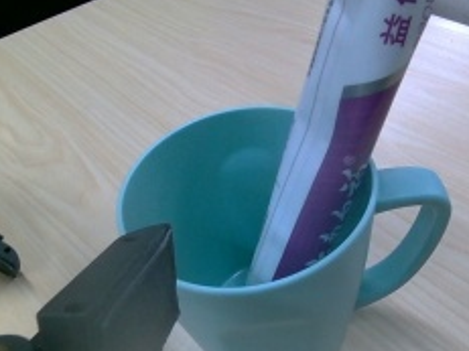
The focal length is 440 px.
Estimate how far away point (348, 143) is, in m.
0.139
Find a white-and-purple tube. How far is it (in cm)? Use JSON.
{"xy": [378, 15], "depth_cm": 11.6}
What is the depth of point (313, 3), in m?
0.471
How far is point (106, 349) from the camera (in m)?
0.066
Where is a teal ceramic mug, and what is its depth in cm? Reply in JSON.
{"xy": [266, 327], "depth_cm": 14.6}
